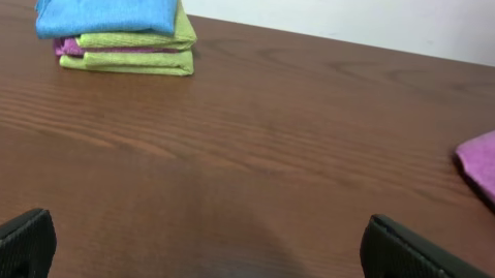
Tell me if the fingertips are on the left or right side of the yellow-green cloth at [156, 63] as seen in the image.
Right

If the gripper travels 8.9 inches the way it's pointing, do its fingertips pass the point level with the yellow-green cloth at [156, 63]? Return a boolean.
False

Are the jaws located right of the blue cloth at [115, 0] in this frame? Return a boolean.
True

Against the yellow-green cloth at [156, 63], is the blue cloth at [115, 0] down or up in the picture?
Up

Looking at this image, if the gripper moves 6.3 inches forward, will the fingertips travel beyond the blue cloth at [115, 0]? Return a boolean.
False

